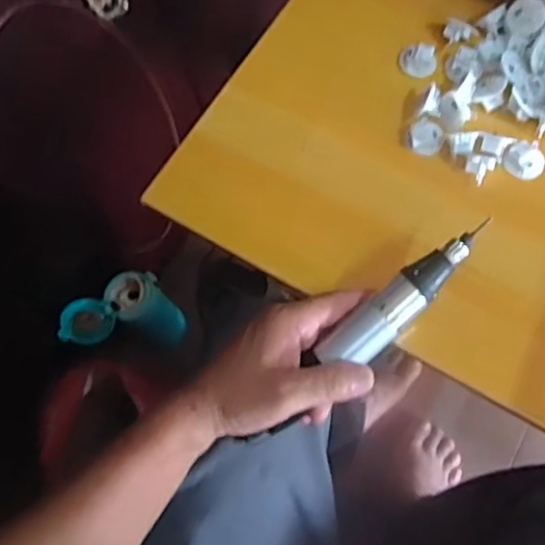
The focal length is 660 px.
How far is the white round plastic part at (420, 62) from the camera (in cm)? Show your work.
Endpoints: (397, 61), (437, 61)
Physical size: about 3.6 cm
Apparent size = 437 - 397 = 40 px
Depth = focal length * physical size / apparent size = 660 * 3.6 / 40 = 59.4 cm
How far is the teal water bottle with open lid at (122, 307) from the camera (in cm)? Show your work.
Endpoints: (58, 321), (186, 321)
Physical size: about 16.8 cm
Apparent size = 186 - 58 = 128 px
Depth = focal length * physical size / apparent size = 660 * 16.8 / 128 = 86.6 cm
